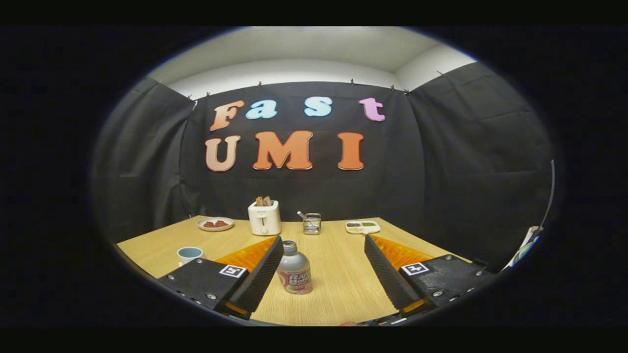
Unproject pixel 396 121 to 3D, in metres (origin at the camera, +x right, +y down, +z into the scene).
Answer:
(0.571, -0.487, 0.979)

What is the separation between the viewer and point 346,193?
3.179ft

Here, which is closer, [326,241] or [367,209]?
[326,241]

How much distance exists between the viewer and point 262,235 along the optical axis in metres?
0.677

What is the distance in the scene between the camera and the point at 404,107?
97.1cm

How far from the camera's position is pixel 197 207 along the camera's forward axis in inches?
36.00

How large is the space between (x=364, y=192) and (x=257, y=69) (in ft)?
5.481

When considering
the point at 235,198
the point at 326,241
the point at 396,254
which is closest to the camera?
the point at 396,254

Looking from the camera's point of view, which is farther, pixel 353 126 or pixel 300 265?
pixel 353 126

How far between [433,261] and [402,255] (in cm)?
3.1

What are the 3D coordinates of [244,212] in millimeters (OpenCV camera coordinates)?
(-488, 251, 940)

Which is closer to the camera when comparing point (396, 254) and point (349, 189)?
point (396, 254)

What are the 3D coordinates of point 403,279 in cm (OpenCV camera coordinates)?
(4.9, 6.7, 6.2)

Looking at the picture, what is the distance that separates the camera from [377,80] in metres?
1.198

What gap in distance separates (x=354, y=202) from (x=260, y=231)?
596mm

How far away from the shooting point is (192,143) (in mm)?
889

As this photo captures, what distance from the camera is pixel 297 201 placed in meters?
0.960

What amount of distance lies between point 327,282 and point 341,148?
838mm

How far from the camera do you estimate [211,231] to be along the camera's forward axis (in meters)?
0.648

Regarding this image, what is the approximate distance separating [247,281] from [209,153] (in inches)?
46.39

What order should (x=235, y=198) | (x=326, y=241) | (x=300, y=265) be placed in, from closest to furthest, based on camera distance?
(x=300, y=265), (x=326, y=241), (x=235, y=198)

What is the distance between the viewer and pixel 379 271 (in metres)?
0.097

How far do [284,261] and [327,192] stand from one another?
2.353 feet
